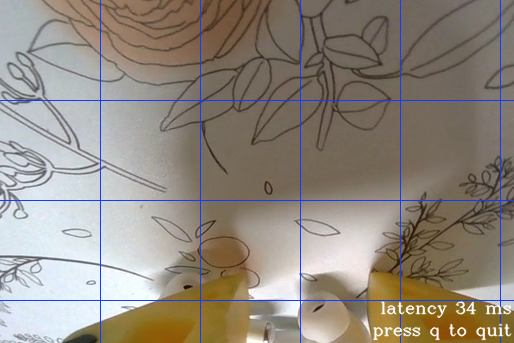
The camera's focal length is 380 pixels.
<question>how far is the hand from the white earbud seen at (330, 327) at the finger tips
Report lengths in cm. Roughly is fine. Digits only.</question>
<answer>1</answer>
